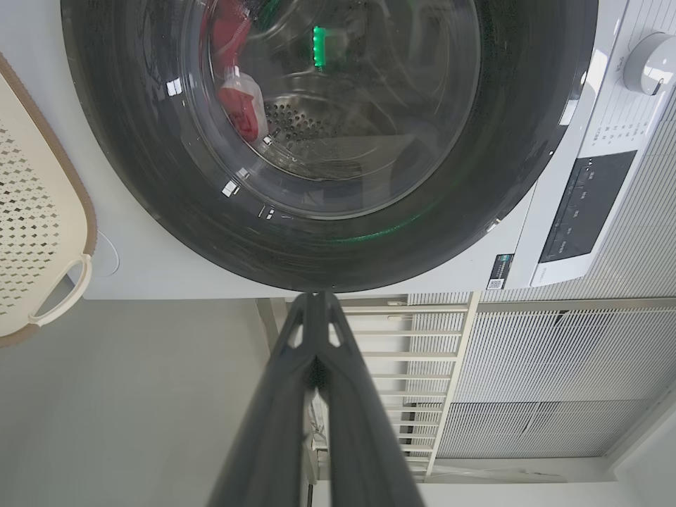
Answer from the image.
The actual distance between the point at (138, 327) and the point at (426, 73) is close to 73 centimetres.
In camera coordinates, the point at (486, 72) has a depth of 34 centimetres.
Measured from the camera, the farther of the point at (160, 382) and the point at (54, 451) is the point at (160, 382).
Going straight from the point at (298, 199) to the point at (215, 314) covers 85 centimetres.
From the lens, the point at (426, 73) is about 37 centimetres away.
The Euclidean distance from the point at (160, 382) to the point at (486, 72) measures 88 centimetres.
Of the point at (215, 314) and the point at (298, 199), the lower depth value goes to the point at (298, 199).
